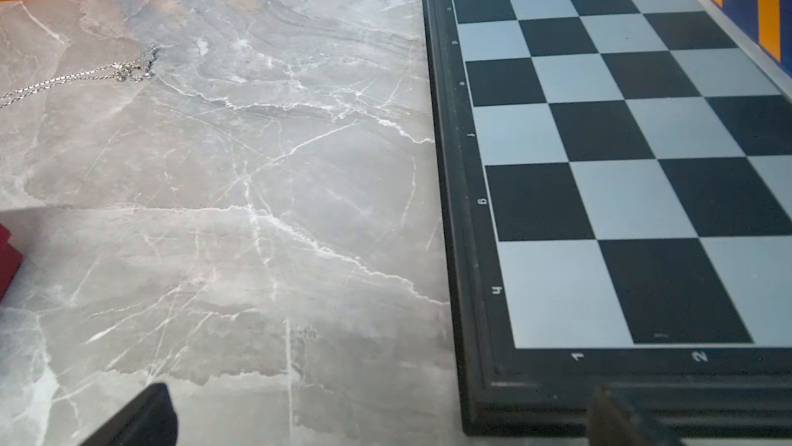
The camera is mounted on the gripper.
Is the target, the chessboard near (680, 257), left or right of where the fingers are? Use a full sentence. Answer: With respect to the fingers, the chessboard near (680, 257) is located on the right.
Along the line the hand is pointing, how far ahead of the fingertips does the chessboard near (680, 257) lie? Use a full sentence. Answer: For the fingertips to be even with the chessboard near (680, 257), the arm must advance 55 mm.
